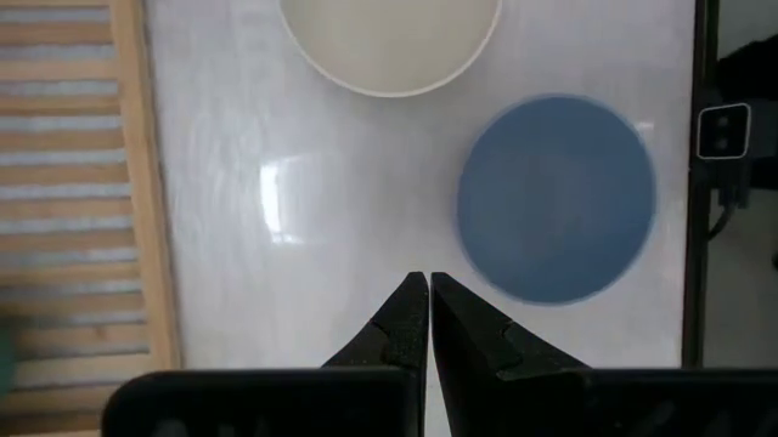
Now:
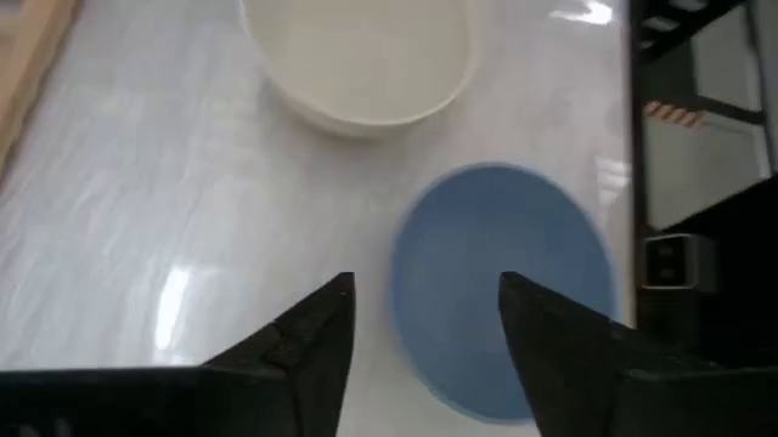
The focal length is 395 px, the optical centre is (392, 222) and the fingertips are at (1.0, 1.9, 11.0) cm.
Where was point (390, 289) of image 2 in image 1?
[460, 224]
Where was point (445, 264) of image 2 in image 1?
[506, 189]
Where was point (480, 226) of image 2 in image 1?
[535, 150]
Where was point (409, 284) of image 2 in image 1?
[476, 213]
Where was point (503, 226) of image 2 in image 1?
[556, 147]
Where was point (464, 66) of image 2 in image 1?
[493, 13]
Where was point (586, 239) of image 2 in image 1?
[634, 153]
